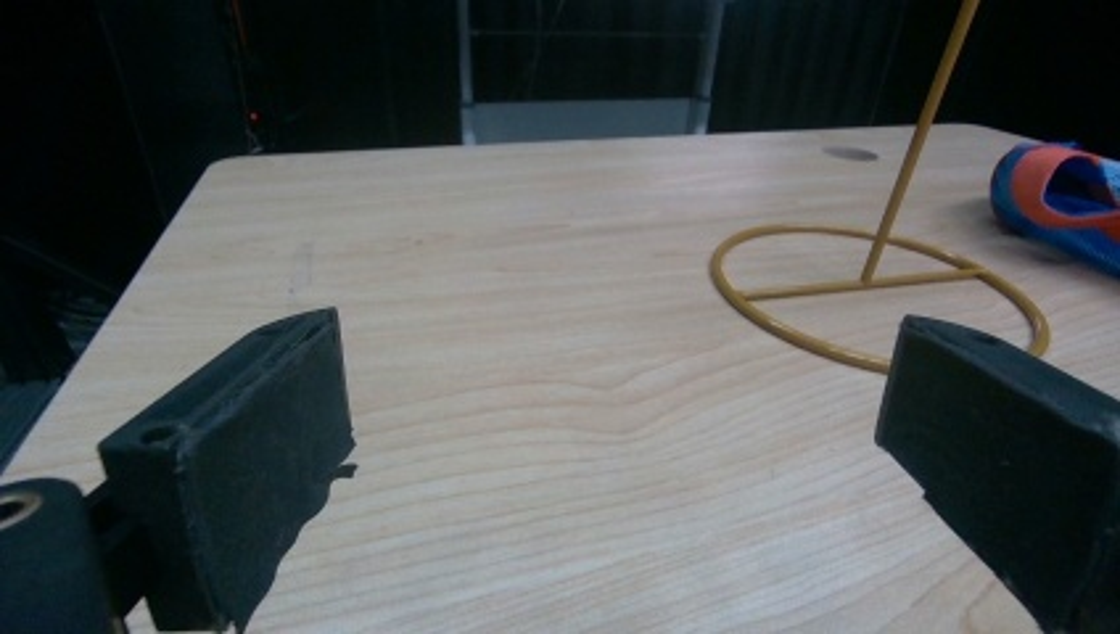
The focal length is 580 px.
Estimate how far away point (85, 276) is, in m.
1.09
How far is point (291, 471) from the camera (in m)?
0.08
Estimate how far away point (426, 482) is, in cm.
18.2
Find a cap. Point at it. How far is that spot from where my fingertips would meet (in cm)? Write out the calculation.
Where the fingertips would meet: pixel (609, 355), depth ≈ 11.4 cm
Cap: pixel (1057, 199), depth ≈ 36.2 cm
Forward = object depth − fingertip depth = 36.2 − 11.4 = 24.8 cm
Right of the fingertips ≈ 30.7 cm
Down from the fingertips ≈ -8.3 cm
Distance = √(forward² + right² + down²) = √(24.8² + 30.7² + (-8.3)²) = 40.3 cm
